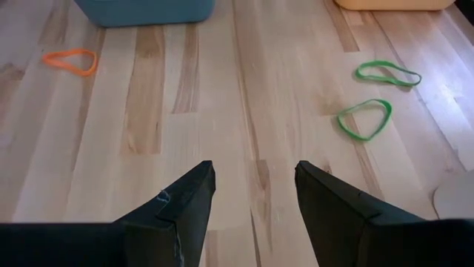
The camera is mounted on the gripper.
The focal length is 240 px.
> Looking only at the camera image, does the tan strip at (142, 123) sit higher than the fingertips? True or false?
True.
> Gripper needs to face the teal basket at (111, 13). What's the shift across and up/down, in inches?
Left 7 inches; up 4 inches.
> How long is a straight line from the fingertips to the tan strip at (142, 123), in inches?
8 inches.
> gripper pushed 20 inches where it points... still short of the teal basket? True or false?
False.
